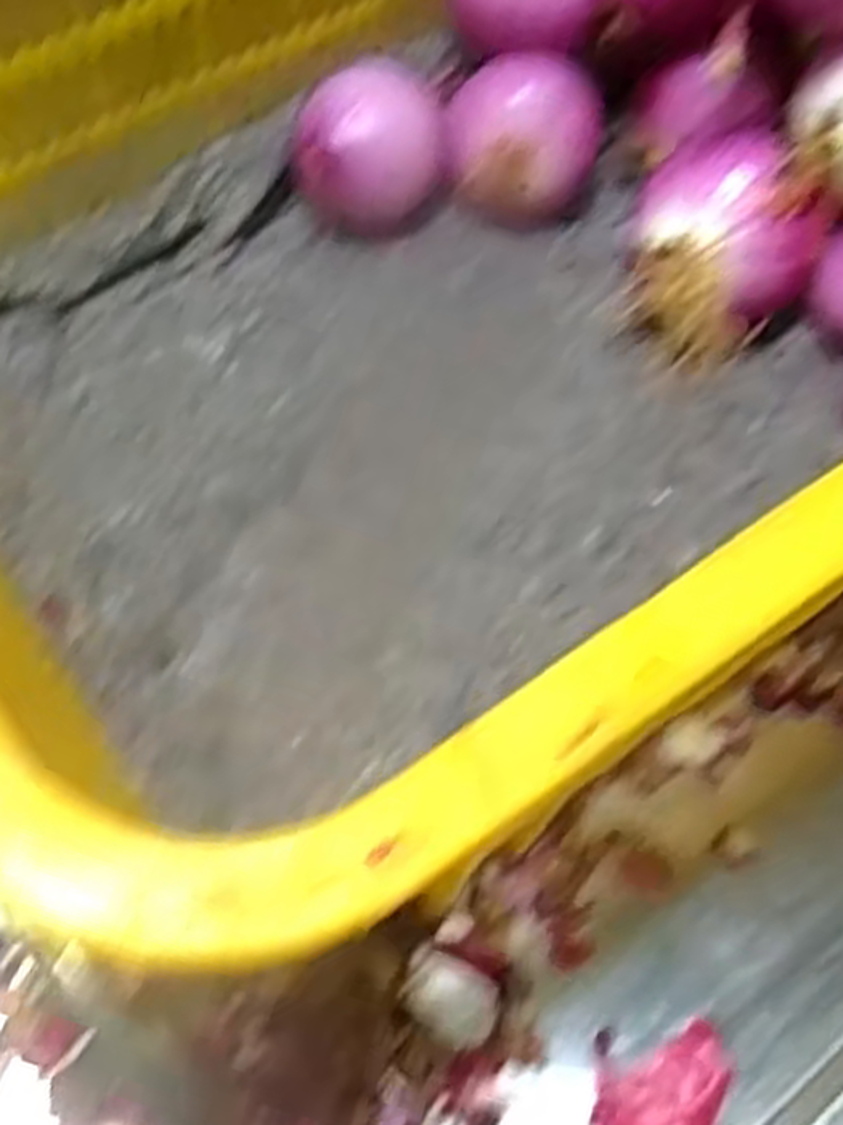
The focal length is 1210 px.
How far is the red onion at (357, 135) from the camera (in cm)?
62.4
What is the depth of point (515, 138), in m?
0.597
